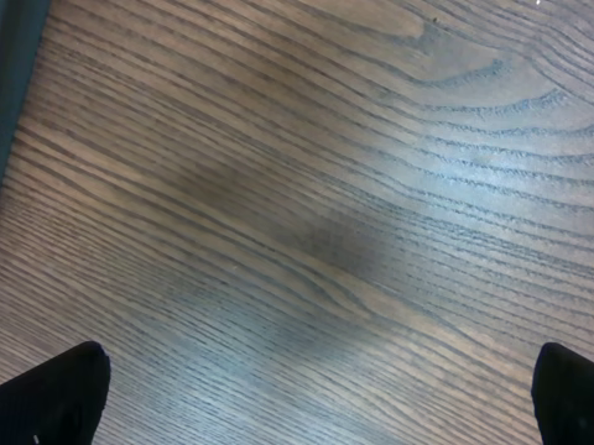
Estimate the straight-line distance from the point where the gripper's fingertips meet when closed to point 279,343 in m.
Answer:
0.123

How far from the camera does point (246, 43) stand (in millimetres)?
194

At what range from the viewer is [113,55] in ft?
0.661

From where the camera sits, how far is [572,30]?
0.581 feet

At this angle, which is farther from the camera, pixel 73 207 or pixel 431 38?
pixel 73 207

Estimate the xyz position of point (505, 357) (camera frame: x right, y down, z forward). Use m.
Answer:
(0.108, 0.070, 0.202)

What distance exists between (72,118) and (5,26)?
0.046m

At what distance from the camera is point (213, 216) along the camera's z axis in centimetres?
20.8

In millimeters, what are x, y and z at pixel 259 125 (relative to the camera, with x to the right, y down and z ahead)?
(-18, -48, 199)

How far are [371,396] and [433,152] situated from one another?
0.430 feet

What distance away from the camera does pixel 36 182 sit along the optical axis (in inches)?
8.47

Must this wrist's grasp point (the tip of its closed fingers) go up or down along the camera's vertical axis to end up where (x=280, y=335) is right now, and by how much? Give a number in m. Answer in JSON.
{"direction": "down", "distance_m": 0.026}

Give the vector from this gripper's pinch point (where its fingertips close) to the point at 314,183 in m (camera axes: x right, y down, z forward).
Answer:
(0.005, -0.053, 0.105)

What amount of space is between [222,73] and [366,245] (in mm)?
110

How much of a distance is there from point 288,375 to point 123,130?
0.504 feet

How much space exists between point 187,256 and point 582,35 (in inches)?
8.57

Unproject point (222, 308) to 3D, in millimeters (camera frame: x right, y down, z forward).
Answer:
(-39, 45, 214)

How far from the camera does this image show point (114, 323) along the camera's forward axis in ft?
0.728

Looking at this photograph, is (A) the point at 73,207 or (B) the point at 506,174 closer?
(B) the point at 506,174

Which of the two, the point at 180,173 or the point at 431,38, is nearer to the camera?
the point at 431,38

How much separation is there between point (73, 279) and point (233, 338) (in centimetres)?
9.2

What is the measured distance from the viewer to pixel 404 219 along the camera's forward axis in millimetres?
197

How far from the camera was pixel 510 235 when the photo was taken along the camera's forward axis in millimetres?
193

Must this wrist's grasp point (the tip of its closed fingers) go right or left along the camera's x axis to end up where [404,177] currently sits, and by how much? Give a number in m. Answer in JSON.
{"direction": "right", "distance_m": 0.049}

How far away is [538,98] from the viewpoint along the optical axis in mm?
183
